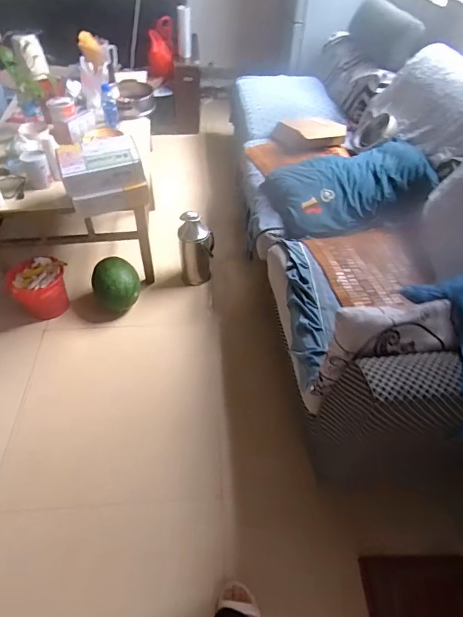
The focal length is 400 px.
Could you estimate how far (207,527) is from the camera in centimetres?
144.6

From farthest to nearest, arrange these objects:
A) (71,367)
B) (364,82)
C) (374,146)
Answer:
(364,82) > (374,146) > (71,367)

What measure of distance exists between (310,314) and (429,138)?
40.93 inches

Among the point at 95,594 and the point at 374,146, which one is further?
the point at 374,146

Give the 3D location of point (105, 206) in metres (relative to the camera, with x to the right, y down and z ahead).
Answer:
(-0.529, -0.426, 1.682)

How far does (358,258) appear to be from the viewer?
5.100 feet

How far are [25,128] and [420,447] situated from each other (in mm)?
2346

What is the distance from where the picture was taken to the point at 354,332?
93.9 centimetres

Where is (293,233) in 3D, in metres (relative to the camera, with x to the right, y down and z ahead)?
(0.265, -0.321, 1.721)

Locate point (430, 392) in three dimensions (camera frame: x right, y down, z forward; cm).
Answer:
(41.8, 17.7, 84.3)

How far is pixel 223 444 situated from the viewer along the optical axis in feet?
5.098

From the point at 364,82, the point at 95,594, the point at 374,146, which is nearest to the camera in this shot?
the point at 95,594

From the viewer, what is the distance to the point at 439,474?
134.5 cm

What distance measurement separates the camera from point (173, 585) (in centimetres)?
139.7

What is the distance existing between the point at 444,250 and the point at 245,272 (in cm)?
89.3

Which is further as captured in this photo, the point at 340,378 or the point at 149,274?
the point at 149,274

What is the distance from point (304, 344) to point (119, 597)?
1.091m

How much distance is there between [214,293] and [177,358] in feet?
1.313

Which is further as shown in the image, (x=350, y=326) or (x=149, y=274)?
(x=149, y=274)

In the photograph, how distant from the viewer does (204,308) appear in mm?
2056

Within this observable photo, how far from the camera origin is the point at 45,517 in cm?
147.5

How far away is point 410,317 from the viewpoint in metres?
0.928

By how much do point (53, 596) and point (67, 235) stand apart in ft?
4.845
